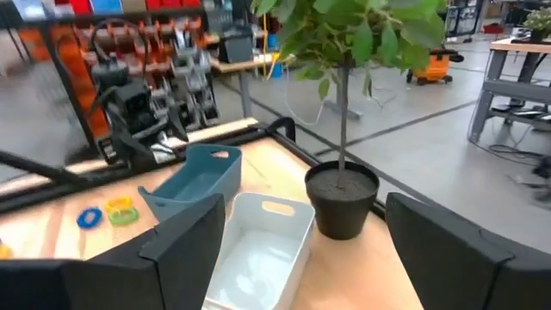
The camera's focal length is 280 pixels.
**In terms of distance from the camera, does the point at (424, 189) exceed the point at (7, 136)?**
no

**Between the point at (28, 46) and the point at (471, 250), how far is it? Answer in m.**
2.94 metres

**In the actual world, the point at (514, 60) is how far from the point at (424, 189)? Answer in m.**
1.39 metres

**Does the point at (514, 60) sit beyond the 1 metre mark from the camera?**
yes

**Estimate the camera's range to the point at (256, 191). Answer in m.**
0.60 metres

